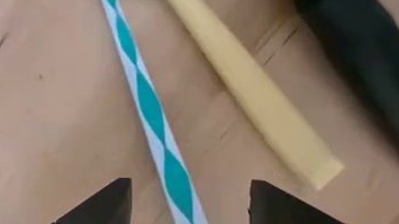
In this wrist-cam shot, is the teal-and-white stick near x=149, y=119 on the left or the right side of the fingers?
left

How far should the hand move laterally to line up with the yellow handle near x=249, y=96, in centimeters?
2.8 centimeters right

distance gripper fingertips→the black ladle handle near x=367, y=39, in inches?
around 4.0 inches

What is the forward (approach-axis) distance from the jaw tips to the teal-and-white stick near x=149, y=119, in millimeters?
around 51 millimeters

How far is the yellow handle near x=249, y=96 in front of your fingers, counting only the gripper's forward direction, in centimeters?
around 5.9 centimeters

